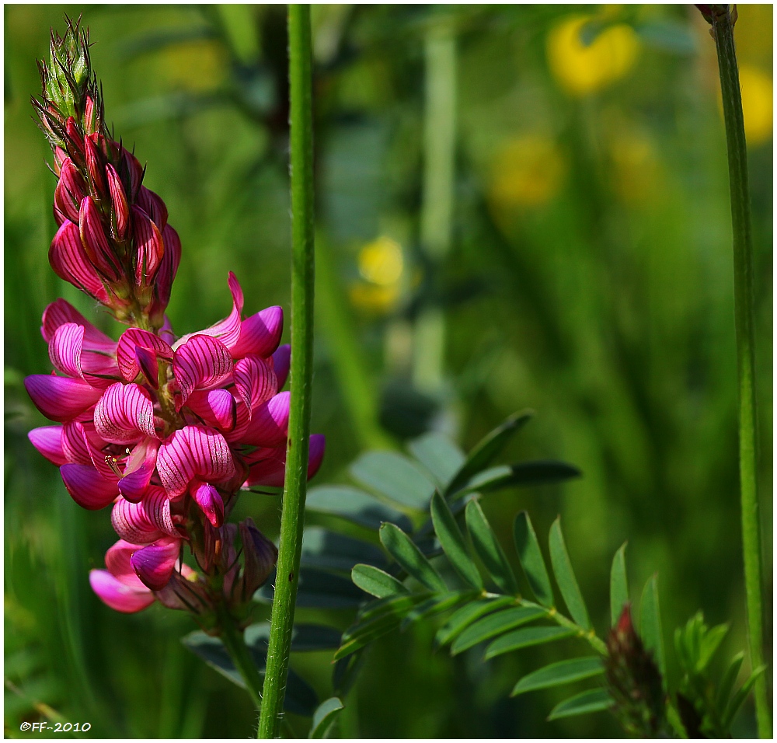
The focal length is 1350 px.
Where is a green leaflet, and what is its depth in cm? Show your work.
Pixel: (566, 577)
Endpoints: (553, 521), (583, 629)
Size in pixels = √((583 - 553)² + (629 - 521)²) = 112 px
True size ≈ 1.4 cm
Distance = focal length · true size / size in pixels = 1350 · 1.4 / 112 = 16.9 cm
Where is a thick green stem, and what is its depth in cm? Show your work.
Pixel: (297, 369)
Endpoints: (275, 734), (302, 5)
Size in pixels = √((302 - 275)² + (734 - 5)²) = 729 px
True size ≈ 7.2 cm
Distance = focal length · true size / size in pixels = 1350 · 7.2 / 729 = 13.3 cm
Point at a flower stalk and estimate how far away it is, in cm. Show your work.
Pixel: (743, 342)
Endpoints: (726, 5), (764, 734)
Size in pixels = √((764 - 726)² + (734 - 5)²) = 730 px
True size ≈ 8.2 cm
Distance = focal length · true size / size in pixels = 1350 · 8.2 / 730 = 15.2 cm
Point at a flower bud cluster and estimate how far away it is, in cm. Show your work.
Pixel: (151, 378)
Endpoints: (57, 38), (211, 621)
Size in pixels = √((211 - 57)² + (621 - 38)²) = 603 px
True size ≈ 6.6 cm
Distance = focal length · true size / size in pixels = 1350 · 6.6 / 603 = 14.8 cm
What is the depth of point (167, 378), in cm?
14.9
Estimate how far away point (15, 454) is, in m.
0.20
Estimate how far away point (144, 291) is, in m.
0.15
